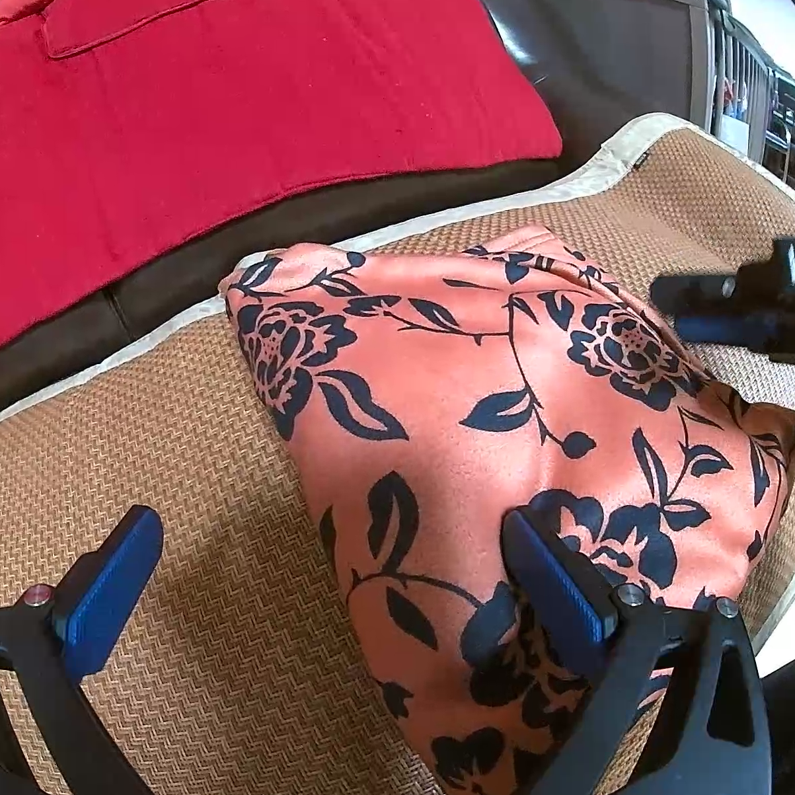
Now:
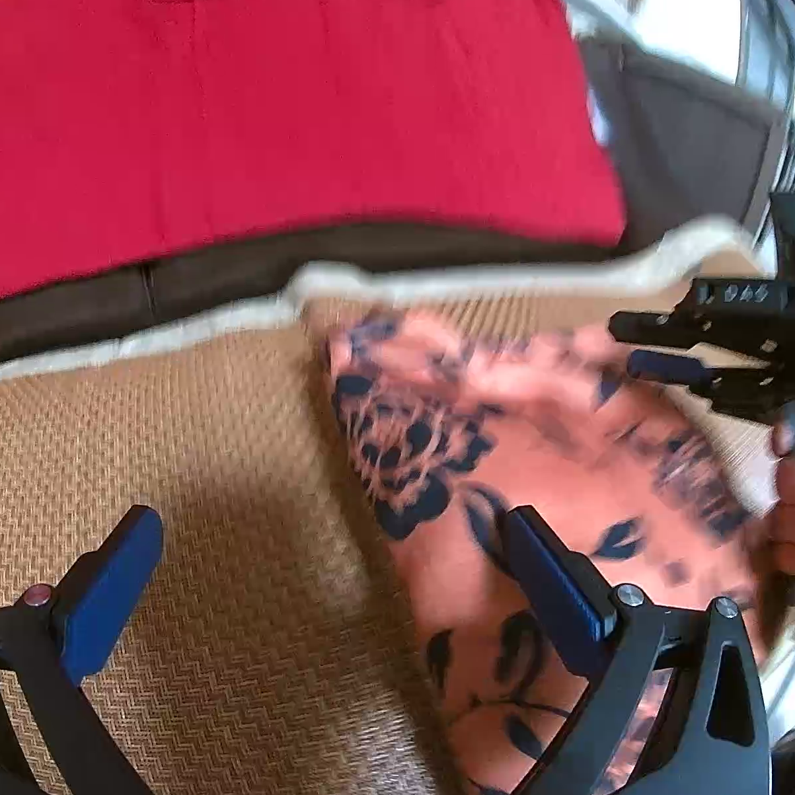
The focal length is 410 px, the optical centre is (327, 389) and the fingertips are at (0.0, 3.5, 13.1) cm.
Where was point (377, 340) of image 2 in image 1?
[266, 272]
